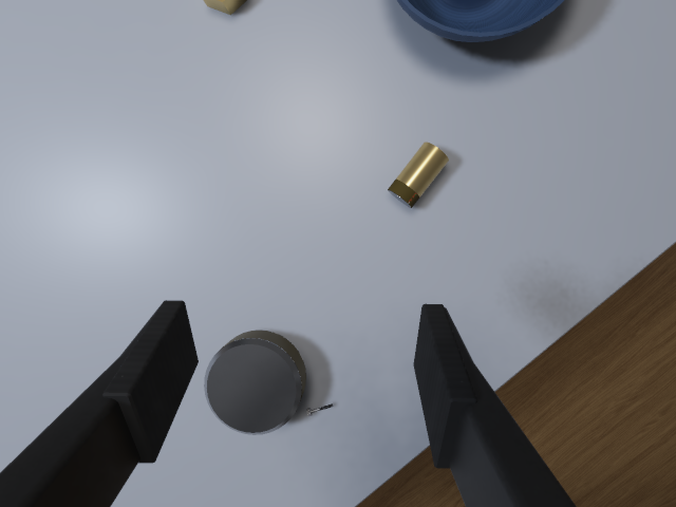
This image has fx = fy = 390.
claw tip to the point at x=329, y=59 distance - 30 centimeters.
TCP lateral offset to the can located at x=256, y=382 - Left 6 centimeters.
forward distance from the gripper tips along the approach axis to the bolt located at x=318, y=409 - 15 centimeters.
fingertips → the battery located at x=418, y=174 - 23 centimeters.
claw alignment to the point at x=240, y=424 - Left 7 centimeters, down 21 centimeters.
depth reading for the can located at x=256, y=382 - 33 centimeters.
